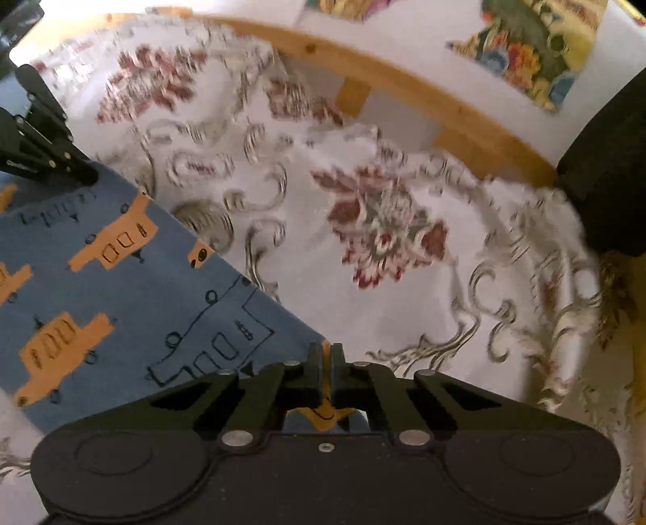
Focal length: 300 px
The camera depth at pixel (198, 128) is twelve inches.
The 3D distance between pixel (423, 219) and pixel (431, 148) comes to eleven inches.
The camera depth at pixel (447, 102) is sixteen inches.
Weighing pixel (423, 219) against pixel (482, 330) for camera distance, the nearer is pixel (482, 330).
Measured from the camera, the farther of pixel (369, 321) and pixel (431, 148) is pixel (431, 148).
Relative to the camera, pixel (466, 120) sits at a depth of sixteen inches.
Between pixel (198, 128) and pixel (466, 120), the distance is sixteen inches.
